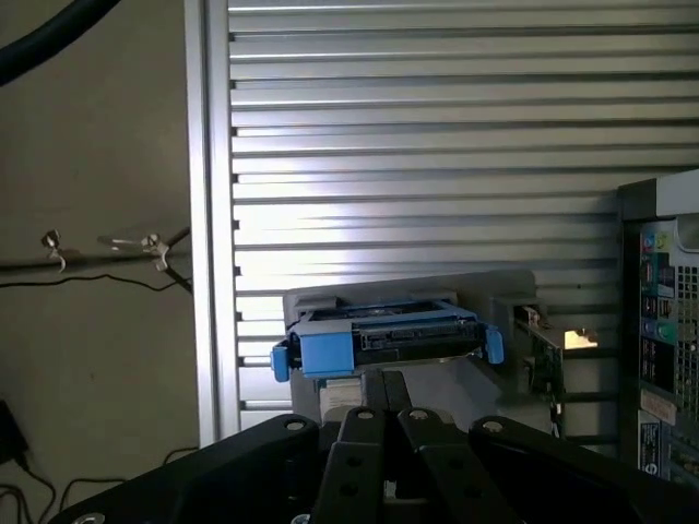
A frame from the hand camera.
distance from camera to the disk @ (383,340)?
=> Depth: 0.7 feet.
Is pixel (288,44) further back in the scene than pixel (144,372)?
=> No
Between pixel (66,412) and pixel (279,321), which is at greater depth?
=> That's pixel (66,412).
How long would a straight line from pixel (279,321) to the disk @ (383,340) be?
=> About 0.6 feet apart.
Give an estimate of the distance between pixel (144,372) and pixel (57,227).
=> 1.7 feet or so.
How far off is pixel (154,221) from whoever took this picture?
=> 4.2 feet, roughly.
